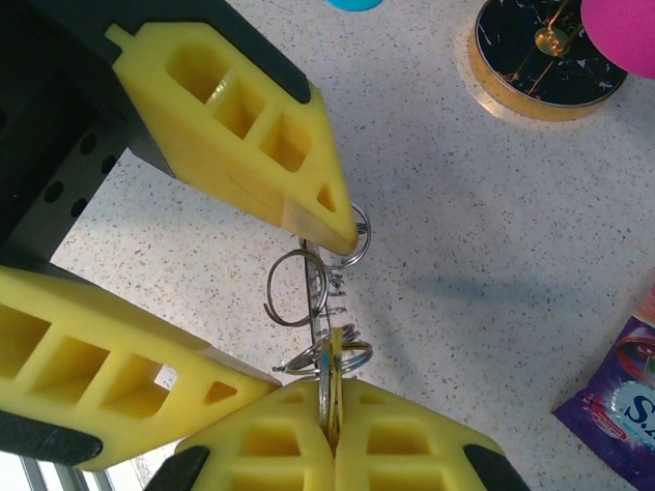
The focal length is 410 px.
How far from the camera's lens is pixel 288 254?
326 mm

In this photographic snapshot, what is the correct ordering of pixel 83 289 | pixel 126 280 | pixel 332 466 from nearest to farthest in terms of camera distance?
pixel 332 466
pixel 83 289
pixel 126 280

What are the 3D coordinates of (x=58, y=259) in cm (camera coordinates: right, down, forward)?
(-22.1, 1.1, 33.1)

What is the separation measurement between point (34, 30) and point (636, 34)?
278mm

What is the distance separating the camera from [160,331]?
0.08 m

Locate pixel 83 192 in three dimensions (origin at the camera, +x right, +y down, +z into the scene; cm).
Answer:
(-7.0, -1.5, 11.6)

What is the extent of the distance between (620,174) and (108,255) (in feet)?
1.52

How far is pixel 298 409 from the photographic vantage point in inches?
2.96

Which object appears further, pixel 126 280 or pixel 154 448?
pixel 126 280

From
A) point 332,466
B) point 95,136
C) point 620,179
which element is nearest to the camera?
point 332,466

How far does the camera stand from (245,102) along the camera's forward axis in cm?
8.9

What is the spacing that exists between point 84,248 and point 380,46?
33.8cm

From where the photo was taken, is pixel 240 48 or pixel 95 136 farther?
pixel 95 136

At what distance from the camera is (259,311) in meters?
0.32

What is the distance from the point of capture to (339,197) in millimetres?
93

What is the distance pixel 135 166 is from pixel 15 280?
1.073ft

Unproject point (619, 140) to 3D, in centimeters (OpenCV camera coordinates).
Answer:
(28.2, -10.2, 38.8)

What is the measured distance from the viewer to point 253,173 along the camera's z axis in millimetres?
86

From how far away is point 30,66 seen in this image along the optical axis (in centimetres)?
8.0

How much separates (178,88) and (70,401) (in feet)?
0.20

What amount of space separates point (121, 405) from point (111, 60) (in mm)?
63

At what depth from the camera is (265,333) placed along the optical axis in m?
0.32
